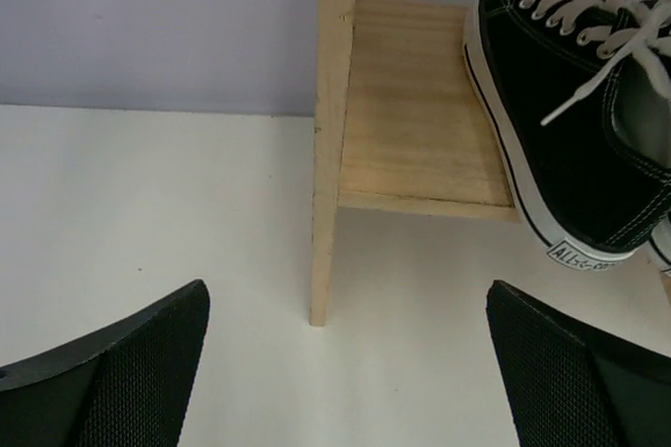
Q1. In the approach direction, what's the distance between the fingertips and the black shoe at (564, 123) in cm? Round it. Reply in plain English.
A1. Ignoring sideways offset, the black shoe at (564, 123) is ahead of the fingertips along the tool axis by 12 cm.

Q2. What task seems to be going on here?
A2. Handling shoes on a wooden rack

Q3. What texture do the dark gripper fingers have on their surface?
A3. A fine, mesh-like grid

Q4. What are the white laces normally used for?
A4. They are used to tighten and fasten a shoe on the foot.

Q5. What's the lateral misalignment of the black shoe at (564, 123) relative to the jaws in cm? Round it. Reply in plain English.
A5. To be in line with the black shoe at (564, 123), the fingertips should slide 11 cm to the right.

